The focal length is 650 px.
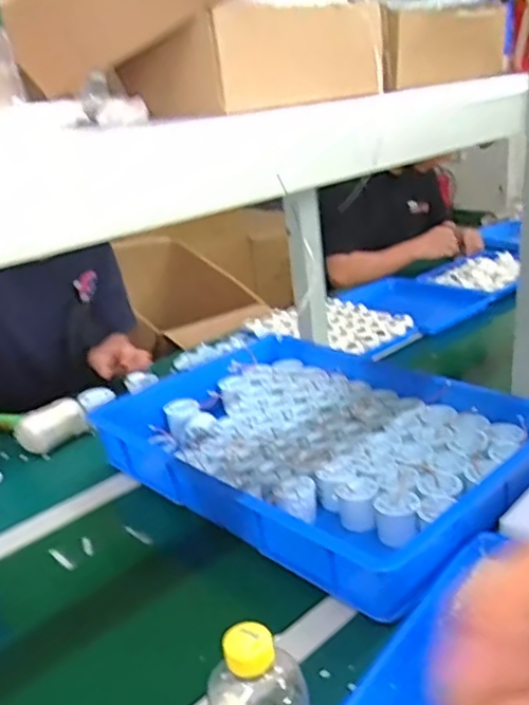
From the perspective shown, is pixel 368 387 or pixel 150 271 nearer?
pixel 368 387

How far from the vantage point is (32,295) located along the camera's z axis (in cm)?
142.6

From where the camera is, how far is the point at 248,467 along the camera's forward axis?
0.90 meters

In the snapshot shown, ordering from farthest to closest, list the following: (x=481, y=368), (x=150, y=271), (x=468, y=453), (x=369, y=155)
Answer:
(x=150, y=271), (x=481, y=368), (x=468, y=453), (x=369, y=155)

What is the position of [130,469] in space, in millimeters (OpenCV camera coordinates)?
(-201, 181, 1000)

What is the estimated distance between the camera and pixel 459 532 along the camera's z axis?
0.79 m

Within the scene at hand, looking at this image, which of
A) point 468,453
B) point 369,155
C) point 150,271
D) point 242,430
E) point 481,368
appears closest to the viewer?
point 369,155

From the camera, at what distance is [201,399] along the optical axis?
1149 millimetres

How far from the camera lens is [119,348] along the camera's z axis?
1.30m

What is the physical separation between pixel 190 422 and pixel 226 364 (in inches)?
7.60

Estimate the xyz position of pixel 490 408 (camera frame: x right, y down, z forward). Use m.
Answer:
(0.332, 0.082, 0.933)

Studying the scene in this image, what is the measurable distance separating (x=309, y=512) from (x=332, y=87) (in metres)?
0.48

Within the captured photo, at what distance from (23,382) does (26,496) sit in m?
0.36

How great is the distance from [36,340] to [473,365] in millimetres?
1185

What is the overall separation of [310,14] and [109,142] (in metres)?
0.21

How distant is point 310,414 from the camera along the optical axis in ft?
3.39

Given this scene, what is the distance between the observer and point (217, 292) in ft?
6.75

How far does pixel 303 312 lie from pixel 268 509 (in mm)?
541

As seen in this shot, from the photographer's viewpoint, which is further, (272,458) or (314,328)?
(314,328)

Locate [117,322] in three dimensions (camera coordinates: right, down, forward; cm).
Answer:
(-33.6, -5.9, 159.9)

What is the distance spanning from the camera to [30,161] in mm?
662

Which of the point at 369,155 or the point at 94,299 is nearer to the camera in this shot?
the point at 369,155

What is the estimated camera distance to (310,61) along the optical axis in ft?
1.88
